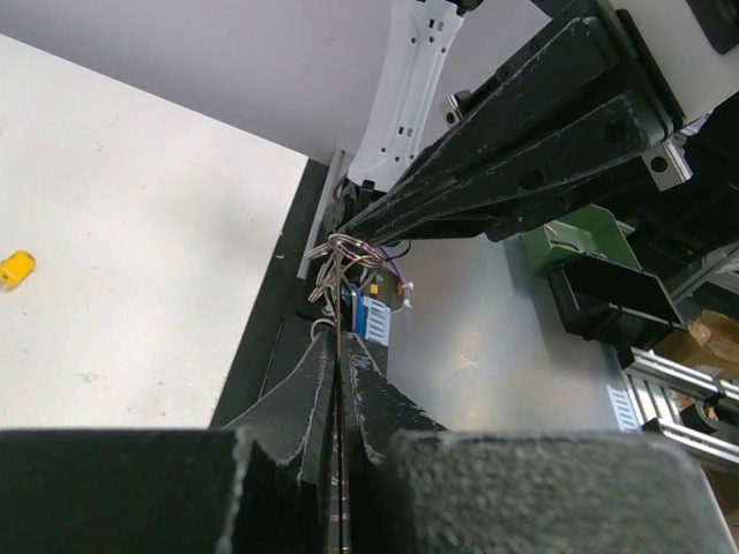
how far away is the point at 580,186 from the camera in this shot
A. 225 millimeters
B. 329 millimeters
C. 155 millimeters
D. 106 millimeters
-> A
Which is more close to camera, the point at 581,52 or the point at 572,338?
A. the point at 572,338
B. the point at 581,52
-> B
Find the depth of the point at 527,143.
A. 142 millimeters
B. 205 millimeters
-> B
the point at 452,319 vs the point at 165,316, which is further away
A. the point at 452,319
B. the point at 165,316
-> A
